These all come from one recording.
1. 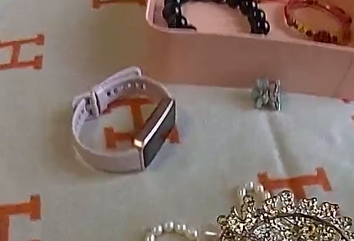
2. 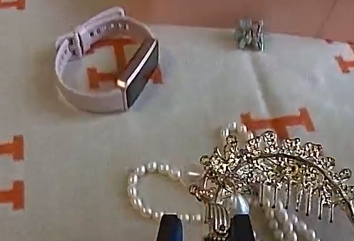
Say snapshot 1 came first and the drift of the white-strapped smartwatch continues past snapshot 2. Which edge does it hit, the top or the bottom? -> the top
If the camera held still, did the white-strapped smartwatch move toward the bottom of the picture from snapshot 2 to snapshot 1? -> yes
